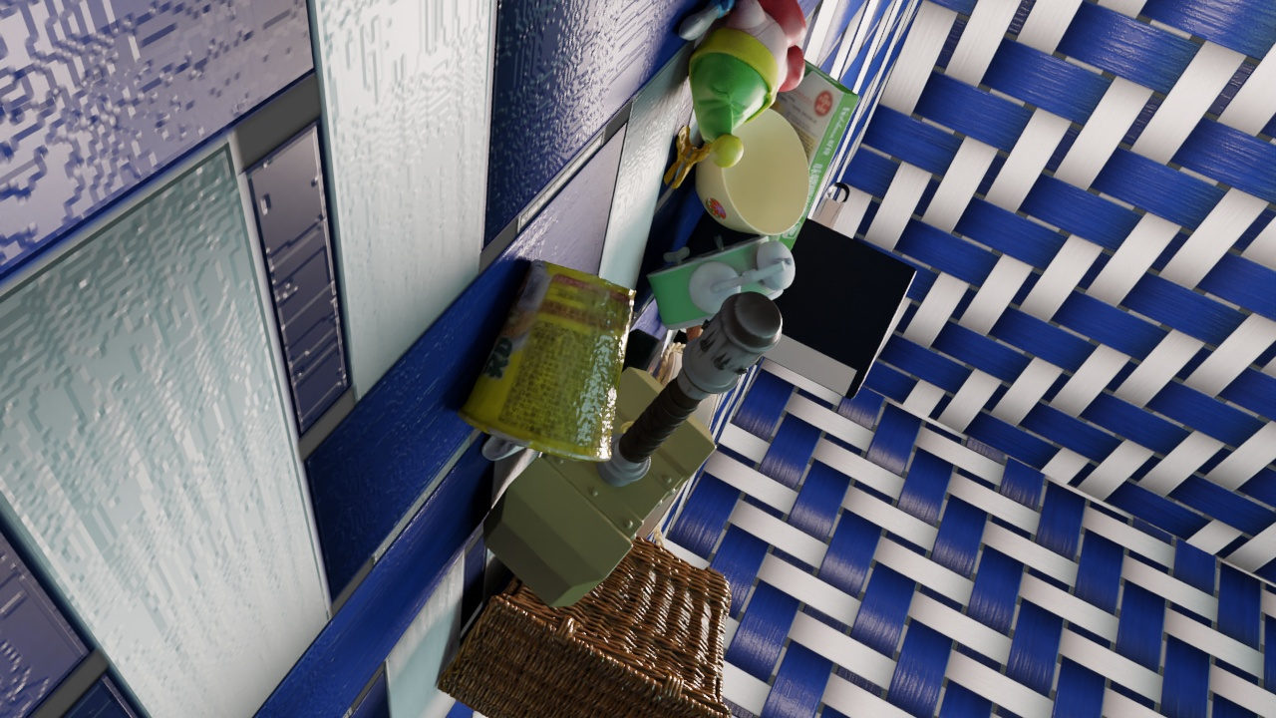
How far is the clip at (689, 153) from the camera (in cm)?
77.5
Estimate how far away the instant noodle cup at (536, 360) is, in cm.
56.7
